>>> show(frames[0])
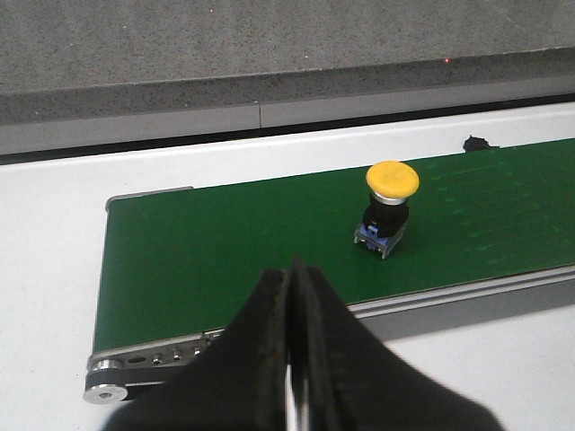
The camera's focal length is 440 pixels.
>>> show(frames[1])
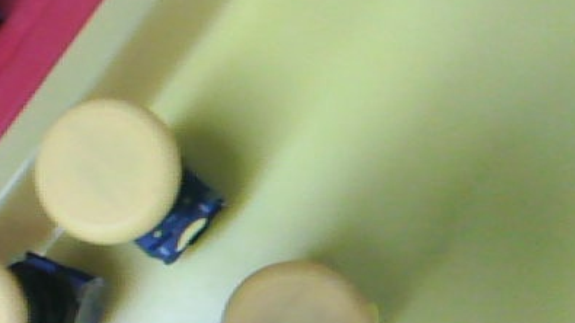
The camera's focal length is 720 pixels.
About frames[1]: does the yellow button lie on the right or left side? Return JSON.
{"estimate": "left"}
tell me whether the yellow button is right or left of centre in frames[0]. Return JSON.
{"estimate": "right"}
